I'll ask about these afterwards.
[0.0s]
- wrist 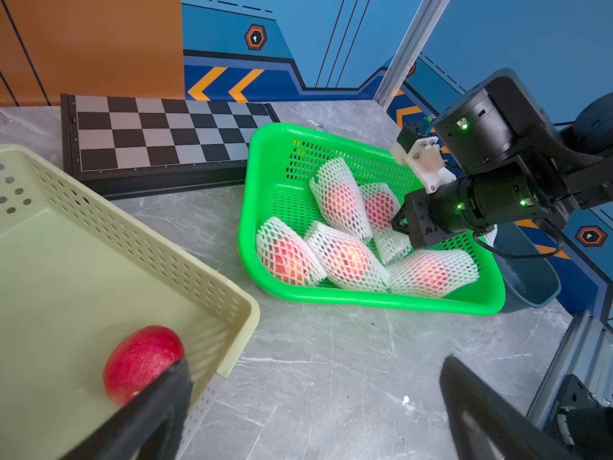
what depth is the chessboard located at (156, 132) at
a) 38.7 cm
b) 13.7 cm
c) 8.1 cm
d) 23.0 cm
a)

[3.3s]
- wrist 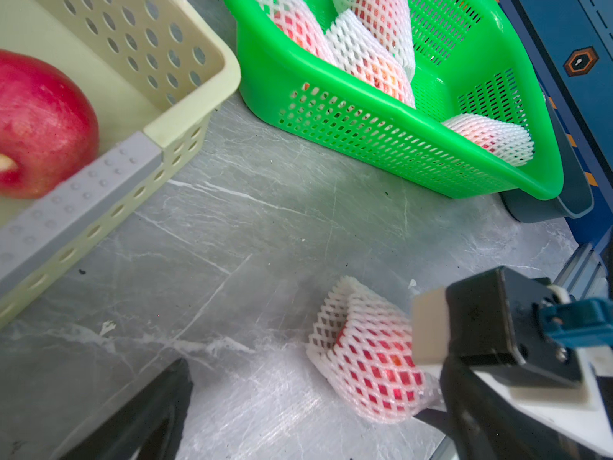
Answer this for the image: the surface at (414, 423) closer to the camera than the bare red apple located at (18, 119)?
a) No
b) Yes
a)

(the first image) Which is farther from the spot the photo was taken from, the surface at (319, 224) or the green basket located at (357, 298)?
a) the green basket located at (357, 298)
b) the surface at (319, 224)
b)

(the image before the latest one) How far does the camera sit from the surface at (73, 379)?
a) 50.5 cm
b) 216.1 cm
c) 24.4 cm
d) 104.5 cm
c)

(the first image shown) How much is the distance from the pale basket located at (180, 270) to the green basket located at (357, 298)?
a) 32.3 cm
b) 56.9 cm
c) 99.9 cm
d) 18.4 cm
d)

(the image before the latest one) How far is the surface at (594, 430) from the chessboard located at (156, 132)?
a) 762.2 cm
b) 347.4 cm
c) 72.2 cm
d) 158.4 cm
c)

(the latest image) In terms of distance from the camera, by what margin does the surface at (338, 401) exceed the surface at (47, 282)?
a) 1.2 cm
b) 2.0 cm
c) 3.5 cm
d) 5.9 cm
d)

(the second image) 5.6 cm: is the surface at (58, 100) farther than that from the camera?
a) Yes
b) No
a)

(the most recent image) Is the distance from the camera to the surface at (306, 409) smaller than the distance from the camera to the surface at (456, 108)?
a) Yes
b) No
a)

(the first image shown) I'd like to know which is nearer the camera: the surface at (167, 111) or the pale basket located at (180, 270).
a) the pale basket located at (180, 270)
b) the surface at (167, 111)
a)

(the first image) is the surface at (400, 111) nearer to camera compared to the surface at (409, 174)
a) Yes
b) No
b)

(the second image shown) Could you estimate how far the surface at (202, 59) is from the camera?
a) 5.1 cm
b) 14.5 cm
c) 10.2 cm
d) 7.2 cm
b)

